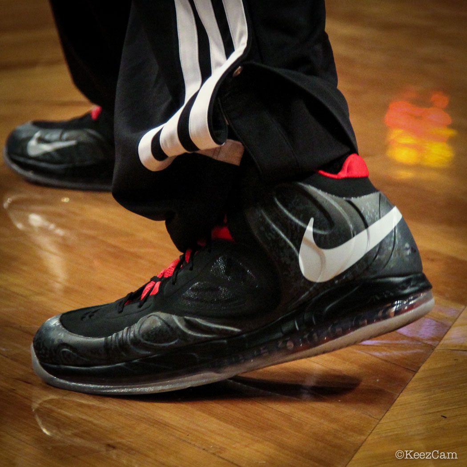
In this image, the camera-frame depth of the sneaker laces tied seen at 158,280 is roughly 760 mm.
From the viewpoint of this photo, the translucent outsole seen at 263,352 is 713 mm away.
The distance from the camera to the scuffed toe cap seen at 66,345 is 744 mm.
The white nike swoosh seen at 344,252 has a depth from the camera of 692 mm.
